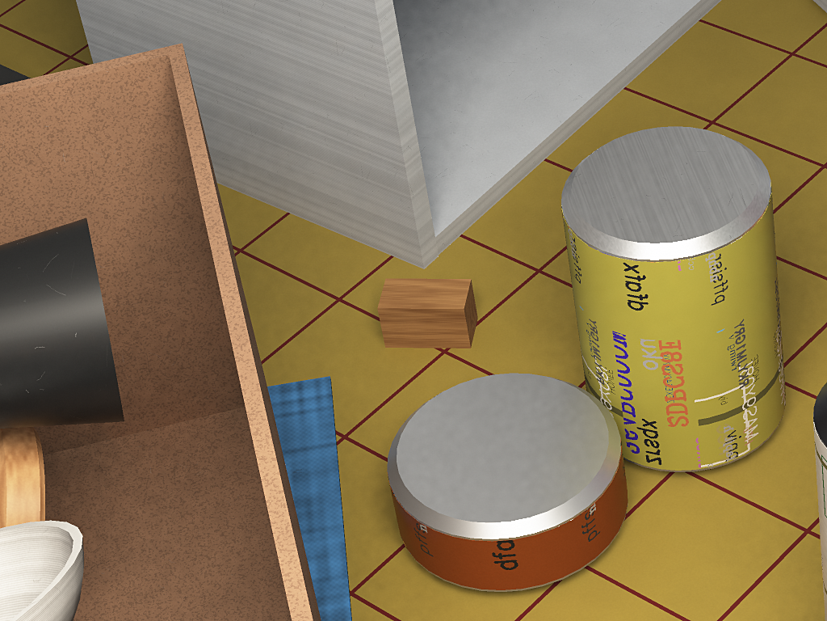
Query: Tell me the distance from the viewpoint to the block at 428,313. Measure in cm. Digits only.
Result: 100.5
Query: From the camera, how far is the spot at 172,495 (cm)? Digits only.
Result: 96.7
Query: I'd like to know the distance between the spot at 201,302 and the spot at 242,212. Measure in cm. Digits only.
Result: 14.6
